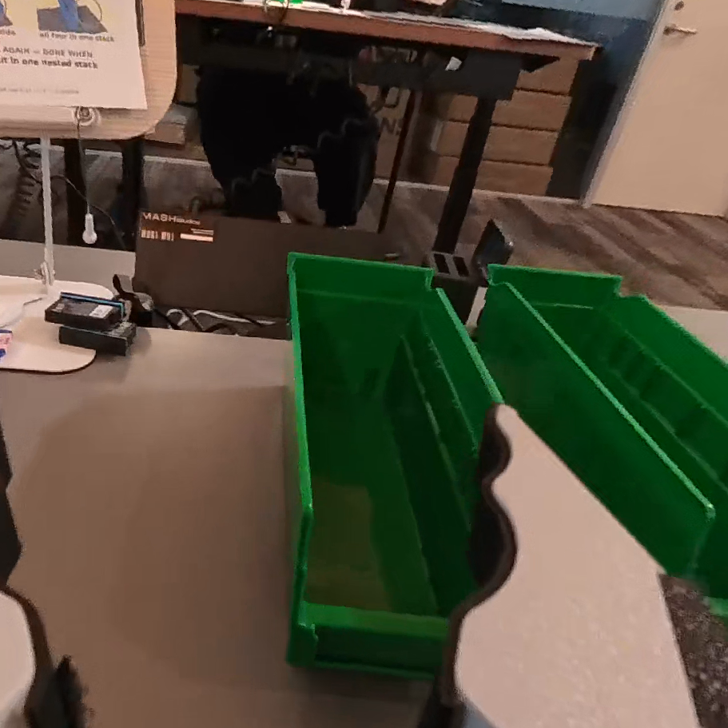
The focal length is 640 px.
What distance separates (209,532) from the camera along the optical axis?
351mm

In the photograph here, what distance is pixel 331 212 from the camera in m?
2.477

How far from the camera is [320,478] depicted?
1.372 feet

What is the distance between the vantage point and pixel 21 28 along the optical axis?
1.445 feet

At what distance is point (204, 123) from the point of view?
2.167 meters

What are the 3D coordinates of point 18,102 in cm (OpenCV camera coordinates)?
(-24.2, -17.8, 43.7)

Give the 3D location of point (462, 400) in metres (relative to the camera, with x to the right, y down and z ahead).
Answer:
(0.050, 0.024, 0.381)

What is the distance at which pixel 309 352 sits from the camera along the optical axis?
505mm

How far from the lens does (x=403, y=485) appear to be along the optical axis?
1.412ft

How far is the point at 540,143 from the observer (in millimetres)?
4270

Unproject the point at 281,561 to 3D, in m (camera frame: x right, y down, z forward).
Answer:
(-0.048, 0.112, 0.346)

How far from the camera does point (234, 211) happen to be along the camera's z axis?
7.753 feet
